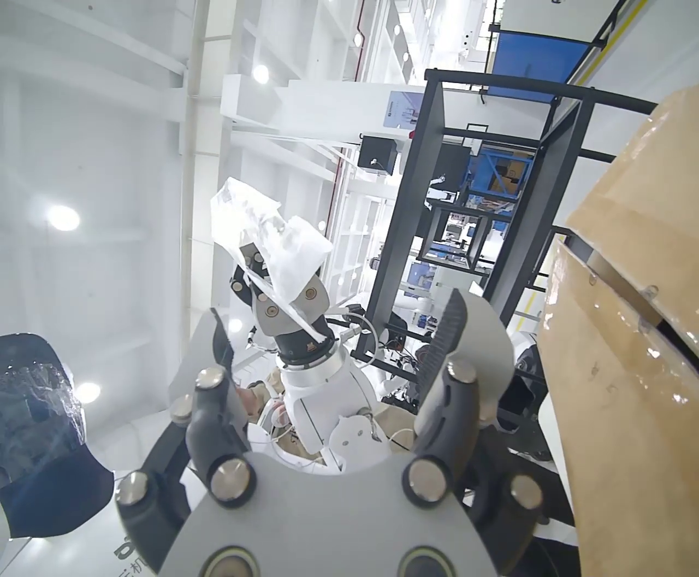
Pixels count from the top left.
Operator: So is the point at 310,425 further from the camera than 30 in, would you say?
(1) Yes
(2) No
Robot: 2
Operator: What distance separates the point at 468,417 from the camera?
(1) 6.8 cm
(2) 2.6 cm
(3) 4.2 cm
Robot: 1
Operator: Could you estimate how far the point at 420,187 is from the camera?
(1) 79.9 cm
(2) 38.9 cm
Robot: 1
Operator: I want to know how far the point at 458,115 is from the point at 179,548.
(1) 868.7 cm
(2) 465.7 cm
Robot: 2
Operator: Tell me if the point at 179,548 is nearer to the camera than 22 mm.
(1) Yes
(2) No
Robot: 2
